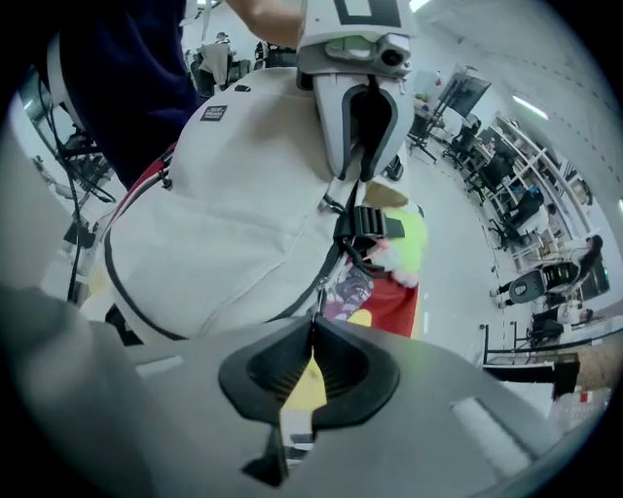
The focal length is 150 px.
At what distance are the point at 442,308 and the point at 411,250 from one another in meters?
1.39

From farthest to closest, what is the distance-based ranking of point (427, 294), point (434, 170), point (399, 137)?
point (434, 170), point (427, 294), point (399, 137)

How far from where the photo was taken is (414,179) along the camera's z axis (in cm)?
164.6

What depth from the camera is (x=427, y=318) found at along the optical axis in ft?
3.10

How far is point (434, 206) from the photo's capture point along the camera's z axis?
1501 millimetres

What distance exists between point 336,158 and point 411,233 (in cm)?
14.8

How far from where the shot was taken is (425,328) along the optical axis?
35.76 inches

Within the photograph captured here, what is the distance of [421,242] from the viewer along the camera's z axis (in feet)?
0.65

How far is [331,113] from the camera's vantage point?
10.6cm

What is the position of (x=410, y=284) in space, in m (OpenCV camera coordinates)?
(0.138, 0.060, 0.189)

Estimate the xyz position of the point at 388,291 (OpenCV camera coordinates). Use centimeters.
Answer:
(10.4, 6.8, 19.1)

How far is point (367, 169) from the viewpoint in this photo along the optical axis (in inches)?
5.52

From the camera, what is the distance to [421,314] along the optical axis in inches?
37.64

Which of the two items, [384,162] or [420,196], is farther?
[420,196]

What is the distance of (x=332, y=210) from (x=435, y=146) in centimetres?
411.3

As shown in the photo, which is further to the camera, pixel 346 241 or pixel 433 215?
pixel 433 215

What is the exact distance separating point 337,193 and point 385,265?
0.11 metres

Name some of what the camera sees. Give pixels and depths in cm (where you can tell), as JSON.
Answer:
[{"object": "zipper track", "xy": [326, 271]}, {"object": "black buckle", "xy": [375, 223], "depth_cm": 14.3}]
